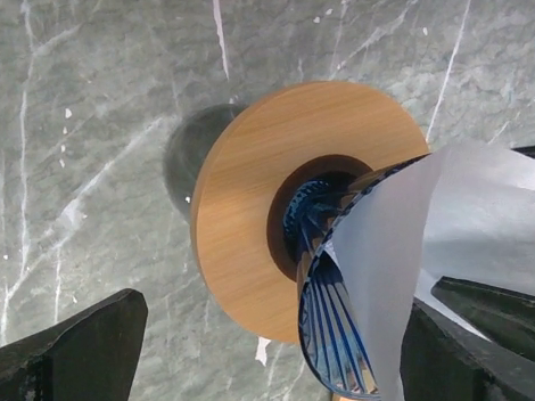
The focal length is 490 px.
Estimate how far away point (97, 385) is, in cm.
11.3
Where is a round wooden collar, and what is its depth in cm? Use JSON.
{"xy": [322, 128], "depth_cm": 20.4}
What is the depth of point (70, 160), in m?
0.298
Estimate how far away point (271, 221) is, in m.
0.207
